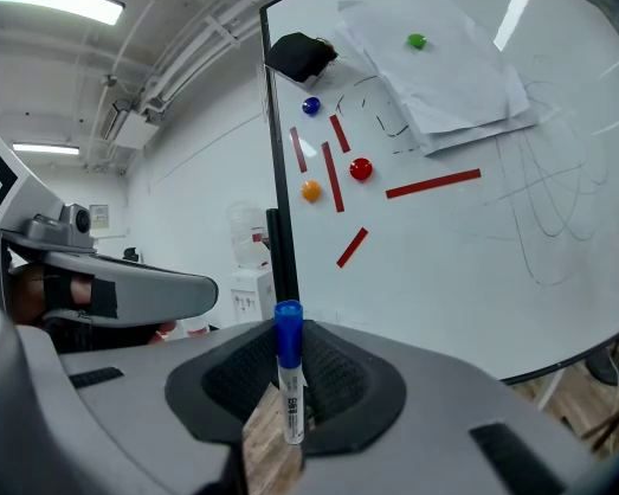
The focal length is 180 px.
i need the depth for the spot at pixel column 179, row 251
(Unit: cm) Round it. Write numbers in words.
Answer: one hundred ninety-eight centimetres
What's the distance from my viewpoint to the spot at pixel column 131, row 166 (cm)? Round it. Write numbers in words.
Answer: two hundred fifty-nine centimetres
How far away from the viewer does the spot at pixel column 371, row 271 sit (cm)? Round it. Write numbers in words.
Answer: twenty-four centimetres
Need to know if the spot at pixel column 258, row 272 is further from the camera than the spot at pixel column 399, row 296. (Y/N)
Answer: Y
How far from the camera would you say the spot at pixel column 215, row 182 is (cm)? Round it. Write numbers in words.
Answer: one hundred fifty-six centimetres
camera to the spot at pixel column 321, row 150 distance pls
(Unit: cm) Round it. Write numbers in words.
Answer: twenty-four centimetres
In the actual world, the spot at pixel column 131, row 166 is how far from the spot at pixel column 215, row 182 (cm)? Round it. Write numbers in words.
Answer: three hundred thirty-three centimetres
